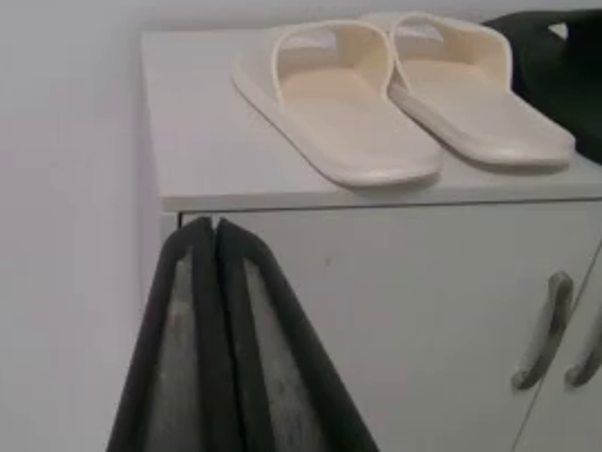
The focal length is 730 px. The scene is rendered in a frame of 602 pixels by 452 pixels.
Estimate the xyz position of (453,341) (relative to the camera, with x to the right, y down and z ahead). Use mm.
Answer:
(77, 61, 402)

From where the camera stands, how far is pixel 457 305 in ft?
1.273

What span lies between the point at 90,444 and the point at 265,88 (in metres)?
0.464

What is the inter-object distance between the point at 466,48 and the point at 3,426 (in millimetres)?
527

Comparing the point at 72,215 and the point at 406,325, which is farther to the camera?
the point at 72,215

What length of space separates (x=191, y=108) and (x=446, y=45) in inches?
5.80

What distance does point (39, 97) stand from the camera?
511mm

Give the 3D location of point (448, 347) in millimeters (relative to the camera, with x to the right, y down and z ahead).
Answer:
(75, 65, 404)

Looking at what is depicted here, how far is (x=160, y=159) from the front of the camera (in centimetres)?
33.4

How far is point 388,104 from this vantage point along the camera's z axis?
0.385 metres

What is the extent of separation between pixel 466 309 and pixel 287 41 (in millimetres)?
165

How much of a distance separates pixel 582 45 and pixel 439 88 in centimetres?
10.2

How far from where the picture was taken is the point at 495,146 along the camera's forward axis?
0.357 meters

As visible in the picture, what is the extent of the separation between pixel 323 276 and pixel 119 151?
0.836 ft

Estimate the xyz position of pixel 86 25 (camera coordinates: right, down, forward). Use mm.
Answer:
(-150, -140, 497)

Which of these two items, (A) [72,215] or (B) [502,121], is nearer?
(B) [502,121]

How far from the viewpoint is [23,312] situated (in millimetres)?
595

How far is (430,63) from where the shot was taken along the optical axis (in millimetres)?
433

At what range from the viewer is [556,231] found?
37.8cm

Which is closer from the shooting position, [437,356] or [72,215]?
[437,356]

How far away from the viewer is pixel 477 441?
0.456 m
